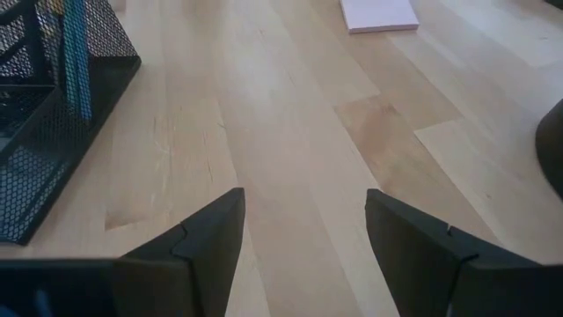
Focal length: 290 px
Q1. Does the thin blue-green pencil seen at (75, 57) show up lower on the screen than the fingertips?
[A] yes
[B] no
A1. [B]

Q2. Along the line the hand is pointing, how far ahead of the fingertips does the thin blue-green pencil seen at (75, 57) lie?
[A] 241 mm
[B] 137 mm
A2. [B]

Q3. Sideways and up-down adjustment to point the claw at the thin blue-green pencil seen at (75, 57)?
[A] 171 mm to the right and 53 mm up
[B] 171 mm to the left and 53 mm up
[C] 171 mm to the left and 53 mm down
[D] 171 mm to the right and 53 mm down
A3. [B]

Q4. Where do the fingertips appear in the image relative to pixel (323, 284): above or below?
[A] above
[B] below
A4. [A]

